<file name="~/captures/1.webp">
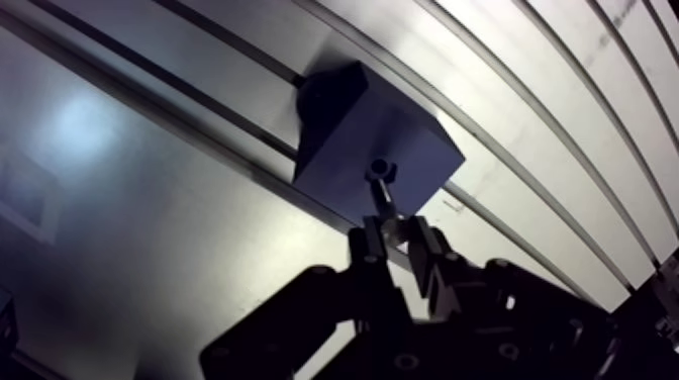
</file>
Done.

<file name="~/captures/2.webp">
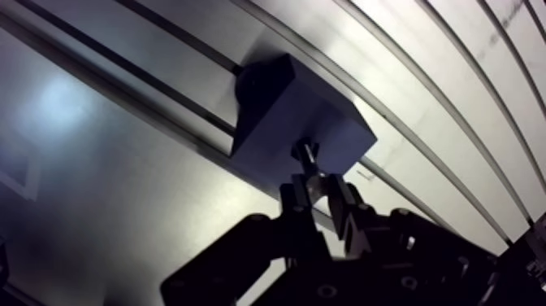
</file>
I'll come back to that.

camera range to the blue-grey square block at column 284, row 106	19.4 cm.
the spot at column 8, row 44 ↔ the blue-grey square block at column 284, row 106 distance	27.6 cm.
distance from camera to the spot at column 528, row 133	27.4 cm.
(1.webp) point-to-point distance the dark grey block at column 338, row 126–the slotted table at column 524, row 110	16.6 cm.
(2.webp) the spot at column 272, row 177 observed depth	21.8 cm.
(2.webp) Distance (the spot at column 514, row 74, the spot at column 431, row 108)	11.4 cm.
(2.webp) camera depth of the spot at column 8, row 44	21.7 cm.
